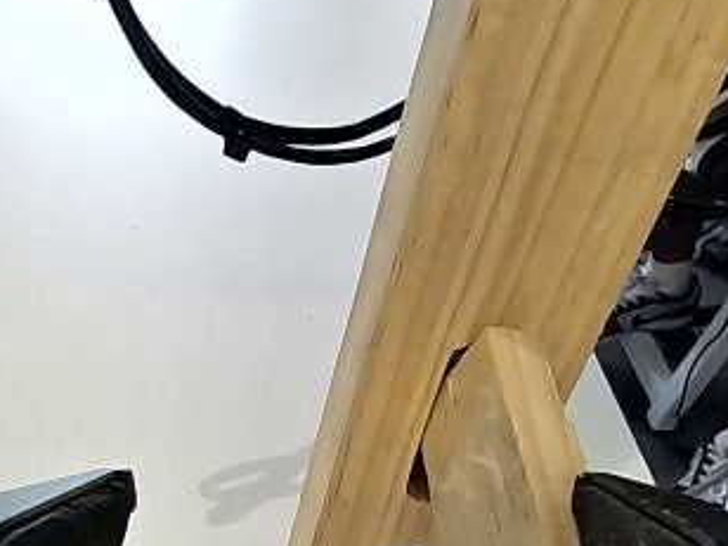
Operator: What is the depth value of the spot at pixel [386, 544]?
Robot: 12.4 centimetres
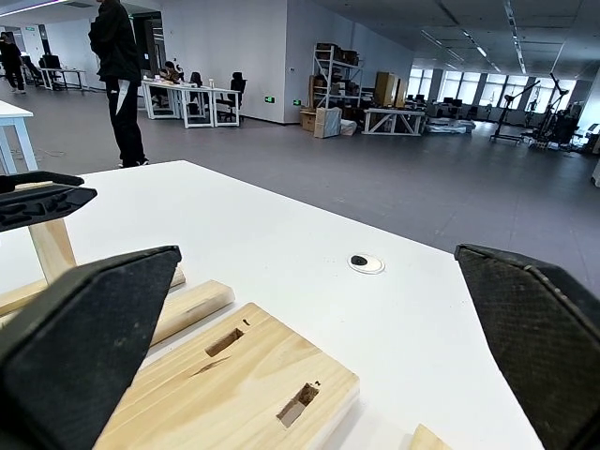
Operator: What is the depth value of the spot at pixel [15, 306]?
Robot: 29.7 centimetres
